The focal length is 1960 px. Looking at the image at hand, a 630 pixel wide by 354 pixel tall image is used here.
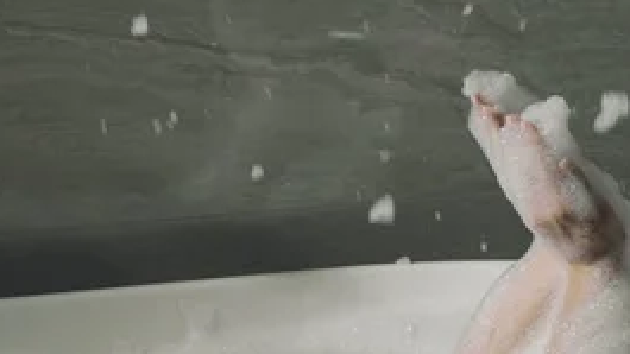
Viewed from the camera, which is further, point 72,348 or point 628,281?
point 72,348

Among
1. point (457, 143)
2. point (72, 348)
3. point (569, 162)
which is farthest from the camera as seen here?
point (457, 143)

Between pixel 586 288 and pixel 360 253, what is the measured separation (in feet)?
2.65

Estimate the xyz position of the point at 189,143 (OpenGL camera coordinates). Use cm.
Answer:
(-15, 4, -236)

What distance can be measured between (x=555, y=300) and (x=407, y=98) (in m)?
0.73

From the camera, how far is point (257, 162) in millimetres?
2399

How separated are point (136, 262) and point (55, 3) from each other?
331 mm

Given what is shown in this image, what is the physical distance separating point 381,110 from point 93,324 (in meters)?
0.52

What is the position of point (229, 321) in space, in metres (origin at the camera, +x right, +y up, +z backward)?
(-0.09, -0.16, -2.16)

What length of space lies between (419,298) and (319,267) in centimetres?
26

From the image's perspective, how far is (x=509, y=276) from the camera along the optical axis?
6.11ft

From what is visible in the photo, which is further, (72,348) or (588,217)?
(72,348)

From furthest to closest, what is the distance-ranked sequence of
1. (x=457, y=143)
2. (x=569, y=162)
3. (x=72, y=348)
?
(x=457, y=143), (x=72, y=348), (x=569, y=162)

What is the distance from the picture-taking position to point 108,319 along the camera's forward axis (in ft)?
6.96

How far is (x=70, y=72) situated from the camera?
230cm

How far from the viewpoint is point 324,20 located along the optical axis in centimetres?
239

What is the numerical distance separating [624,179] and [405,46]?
1.21 ft

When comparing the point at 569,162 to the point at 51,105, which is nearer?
the point at 569,162

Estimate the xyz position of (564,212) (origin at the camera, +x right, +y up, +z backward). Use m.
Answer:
(0.21, -0.03, -1.64)

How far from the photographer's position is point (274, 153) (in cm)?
240

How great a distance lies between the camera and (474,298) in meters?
2.22

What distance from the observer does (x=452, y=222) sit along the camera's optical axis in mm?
2500

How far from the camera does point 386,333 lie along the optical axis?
217cm
